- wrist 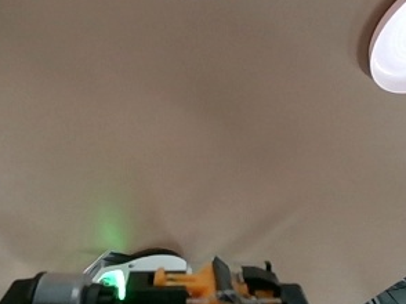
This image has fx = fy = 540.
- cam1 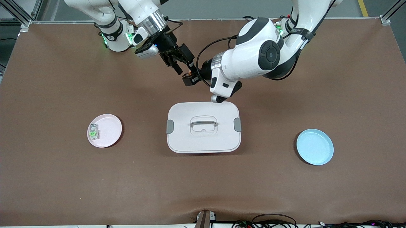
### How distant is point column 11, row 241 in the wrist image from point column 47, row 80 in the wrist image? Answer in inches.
11.3 in

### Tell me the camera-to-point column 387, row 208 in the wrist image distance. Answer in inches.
39.5 in

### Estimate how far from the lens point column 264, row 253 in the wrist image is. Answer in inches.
38.8 in

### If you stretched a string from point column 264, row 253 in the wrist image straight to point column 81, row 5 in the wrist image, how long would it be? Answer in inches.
24.8 in

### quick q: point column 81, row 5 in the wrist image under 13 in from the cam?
No

